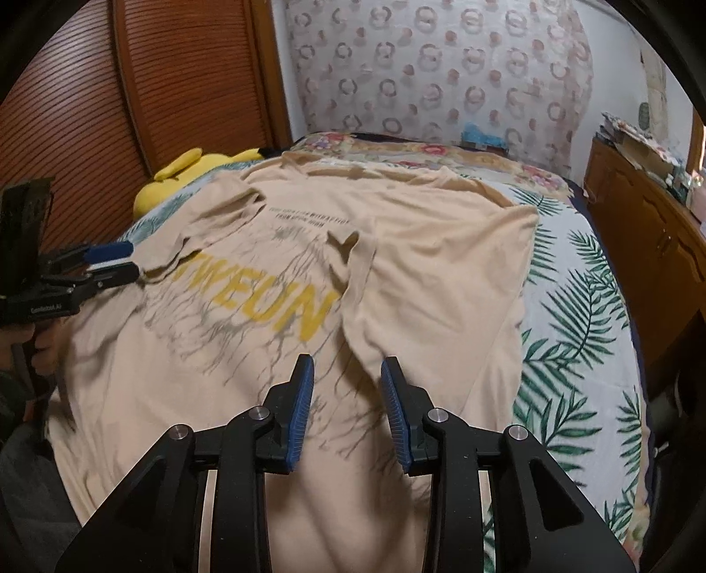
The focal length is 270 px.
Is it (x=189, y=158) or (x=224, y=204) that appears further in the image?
(x=189, y=158)

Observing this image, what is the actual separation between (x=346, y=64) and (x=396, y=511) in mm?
2320

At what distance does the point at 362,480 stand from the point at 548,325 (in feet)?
0.539

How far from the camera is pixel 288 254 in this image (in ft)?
0.778

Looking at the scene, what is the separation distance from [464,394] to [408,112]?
6.911 feet

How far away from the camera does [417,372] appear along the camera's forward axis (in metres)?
0.132

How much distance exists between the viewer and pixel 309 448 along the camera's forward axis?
122 mm

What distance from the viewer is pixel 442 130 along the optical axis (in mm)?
1655

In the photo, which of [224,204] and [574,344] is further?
[224,204]

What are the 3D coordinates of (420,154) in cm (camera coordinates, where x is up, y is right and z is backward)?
(65.0, 35.6, -113.8)

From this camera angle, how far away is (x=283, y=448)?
0.219 feet

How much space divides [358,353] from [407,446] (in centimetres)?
7.7

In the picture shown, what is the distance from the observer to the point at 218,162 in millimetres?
769

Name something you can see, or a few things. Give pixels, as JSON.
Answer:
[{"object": "wooden slatted doors", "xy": [88, 110]}]

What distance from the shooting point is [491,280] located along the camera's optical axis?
0.176 meters

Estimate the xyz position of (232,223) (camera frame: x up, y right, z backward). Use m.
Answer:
(0.080, -0.131, -0.290)

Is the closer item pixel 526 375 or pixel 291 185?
pixel 526 375

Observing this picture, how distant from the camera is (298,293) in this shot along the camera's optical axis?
0.203m
